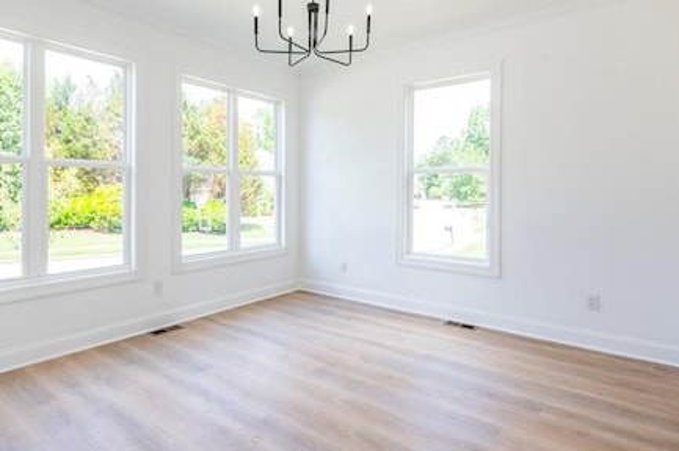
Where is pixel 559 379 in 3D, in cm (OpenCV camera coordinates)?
(142, 98, 302)

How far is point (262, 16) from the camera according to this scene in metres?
3.59

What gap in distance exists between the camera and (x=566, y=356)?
11.2 feet

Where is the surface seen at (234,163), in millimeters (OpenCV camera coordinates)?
(-1118, -670, 4623)

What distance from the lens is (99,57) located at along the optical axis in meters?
3.40

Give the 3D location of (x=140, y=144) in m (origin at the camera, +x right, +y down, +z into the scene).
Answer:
(-1.70, -0.70, 3.67)

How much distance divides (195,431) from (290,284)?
2.99m

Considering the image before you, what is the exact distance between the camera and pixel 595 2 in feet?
10.8

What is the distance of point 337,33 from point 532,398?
331 cm

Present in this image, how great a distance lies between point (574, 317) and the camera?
364 centimetres

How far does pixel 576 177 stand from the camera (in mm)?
3528

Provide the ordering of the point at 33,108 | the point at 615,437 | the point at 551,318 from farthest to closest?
the point at 551,318
the point at 33,108
the point at 615,437

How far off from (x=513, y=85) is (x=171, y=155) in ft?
10.1

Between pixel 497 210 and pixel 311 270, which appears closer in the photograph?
pixel 497 210

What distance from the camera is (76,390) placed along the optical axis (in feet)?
9.03

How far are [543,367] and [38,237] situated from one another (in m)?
3.70

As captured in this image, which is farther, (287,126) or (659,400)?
(287,126)

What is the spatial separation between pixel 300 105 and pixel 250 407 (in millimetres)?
3620

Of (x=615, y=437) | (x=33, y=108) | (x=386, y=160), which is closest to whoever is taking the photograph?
(x=615, y=437)

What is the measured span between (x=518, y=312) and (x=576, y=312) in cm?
44

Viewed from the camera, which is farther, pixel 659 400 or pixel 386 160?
pixel 386 160

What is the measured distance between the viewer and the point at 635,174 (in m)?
3.28

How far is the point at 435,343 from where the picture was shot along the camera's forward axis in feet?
12.0
